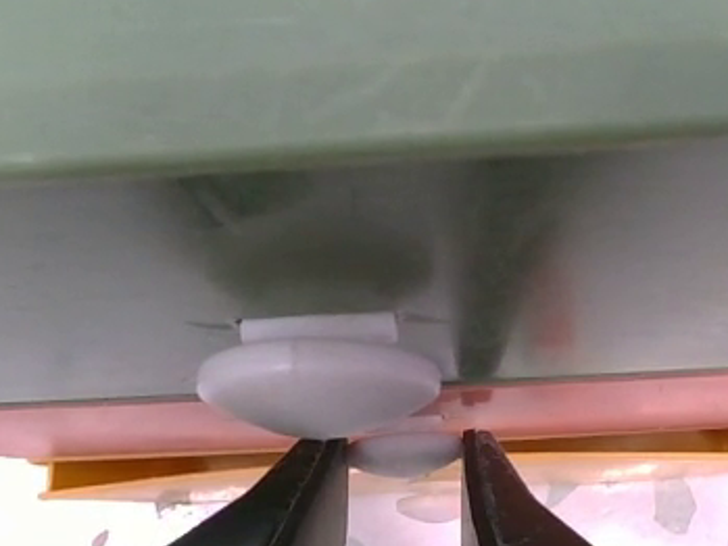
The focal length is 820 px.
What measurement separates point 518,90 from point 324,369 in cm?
4.5

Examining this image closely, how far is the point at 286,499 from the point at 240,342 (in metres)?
0.032

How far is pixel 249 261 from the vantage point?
64 millimetres

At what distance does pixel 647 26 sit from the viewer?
4.5cm

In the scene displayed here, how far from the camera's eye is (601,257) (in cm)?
6.5

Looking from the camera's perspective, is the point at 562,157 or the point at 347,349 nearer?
the point at 562,157

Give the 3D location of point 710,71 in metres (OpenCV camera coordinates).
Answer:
(0.019, -0.011, 0.044)

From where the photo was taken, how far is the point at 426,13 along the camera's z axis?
4.6 centimetres

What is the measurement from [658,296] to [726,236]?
0.056 feet

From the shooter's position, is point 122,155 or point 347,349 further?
point 347,349

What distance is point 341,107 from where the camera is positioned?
0.152ft

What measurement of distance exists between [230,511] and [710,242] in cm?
7.1

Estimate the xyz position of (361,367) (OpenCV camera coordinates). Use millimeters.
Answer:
(0, 10, 84)

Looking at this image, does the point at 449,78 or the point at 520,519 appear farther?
the point at 520,519

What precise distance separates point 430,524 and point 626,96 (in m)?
0.219

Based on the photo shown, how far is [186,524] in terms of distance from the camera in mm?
256

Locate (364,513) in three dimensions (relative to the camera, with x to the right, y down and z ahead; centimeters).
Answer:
(0.0, 7.5, 25.0)

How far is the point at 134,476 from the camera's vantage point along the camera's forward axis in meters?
0.200

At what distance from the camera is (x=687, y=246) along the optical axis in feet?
0.204

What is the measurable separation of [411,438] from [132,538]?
0.150 m

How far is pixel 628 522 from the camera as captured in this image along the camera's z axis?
0.237 metres
